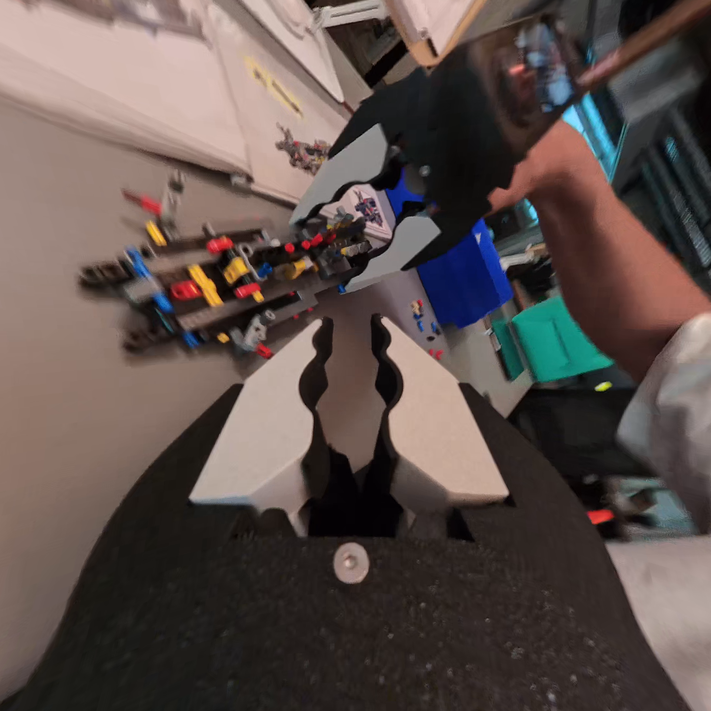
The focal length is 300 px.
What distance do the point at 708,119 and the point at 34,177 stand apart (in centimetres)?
629.7

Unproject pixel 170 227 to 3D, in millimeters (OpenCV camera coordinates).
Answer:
(-104, -72, 167)

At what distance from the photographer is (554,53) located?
0.104 metres

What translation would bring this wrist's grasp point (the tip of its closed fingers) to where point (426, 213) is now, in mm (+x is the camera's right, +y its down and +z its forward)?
(50, -84, 55)

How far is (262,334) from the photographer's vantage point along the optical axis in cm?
17.3

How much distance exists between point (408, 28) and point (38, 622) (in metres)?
0.582

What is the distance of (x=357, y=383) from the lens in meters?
0.270

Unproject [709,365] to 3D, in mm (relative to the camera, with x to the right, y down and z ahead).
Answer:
(304, 8, 257)

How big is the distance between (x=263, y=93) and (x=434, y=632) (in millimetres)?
395

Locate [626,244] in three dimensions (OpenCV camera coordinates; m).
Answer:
(0.235, -0.096, 0.259)

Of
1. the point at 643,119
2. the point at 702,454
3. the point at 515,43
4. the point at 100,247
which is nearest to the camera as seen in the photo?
the point at 515,43

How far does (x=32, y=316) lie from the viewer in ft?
0.385

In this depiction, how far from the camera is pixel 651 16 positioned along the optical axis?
12.451 feet

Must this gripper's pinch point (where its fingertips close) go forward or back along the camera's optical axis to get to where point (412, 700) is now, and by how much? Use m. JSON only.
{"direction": "back", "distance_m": 0.116}

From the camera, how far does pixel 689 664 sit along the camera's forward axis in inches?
6.74

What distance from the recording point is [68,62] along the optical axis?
0.499ft

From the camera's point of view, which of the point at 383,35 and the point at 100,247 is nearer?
the point at 100,247

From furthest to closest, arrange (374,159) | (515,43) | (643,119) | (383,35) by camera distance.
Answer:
(643,119), (383,35), (374,159), (515,43)

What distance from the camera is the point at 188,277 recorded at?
159 millimetres

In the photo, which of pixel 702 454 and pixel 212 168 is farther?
pixel 702 454

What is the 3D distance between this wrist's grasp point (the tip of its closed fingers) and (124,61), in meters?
0.207

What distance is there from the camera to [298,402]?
8.8 centimetres

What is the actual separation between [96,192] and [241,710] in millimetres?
203

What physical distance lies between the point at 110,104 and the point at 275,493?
0.224 metres

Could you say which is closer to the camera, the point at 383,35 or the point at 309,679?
the point at 309,679

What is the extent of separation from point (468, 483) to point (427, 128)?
19.5cm

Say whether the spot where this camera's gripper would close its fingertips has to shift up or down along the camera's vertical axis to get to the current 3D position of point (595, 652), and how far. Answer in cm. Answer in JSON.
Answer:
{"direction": "down", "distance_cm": 5.5}
